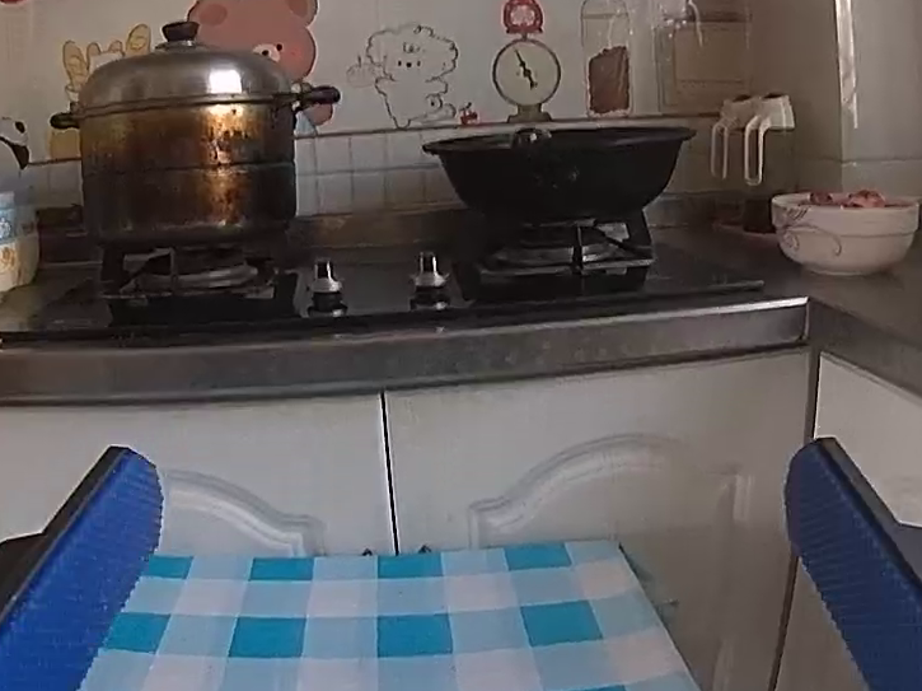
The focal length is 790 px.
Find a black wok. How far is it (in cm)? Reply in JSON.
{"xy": [541, 174], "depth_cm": 81.2}
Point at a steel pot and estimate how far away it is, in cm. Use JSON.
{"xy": [188, 134], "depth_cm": 75.8}
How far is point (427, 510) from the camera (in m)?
0.677
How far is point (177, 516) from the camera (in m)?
0.645
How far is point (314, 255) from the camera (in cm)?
102.5
